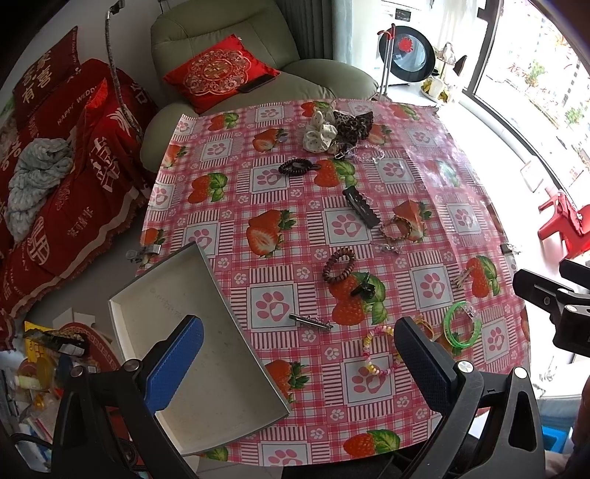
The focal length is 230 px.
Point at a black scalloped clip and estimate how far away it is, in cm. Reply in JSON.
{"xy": [351, 193], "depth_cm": 37.6}
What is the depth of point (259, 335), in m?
0.308
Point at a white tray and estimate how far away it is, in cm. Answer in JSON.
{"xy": [226, 398], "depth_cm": 26.5}
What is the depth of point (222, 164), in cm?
45.4
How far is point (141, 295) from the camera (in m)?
0.333
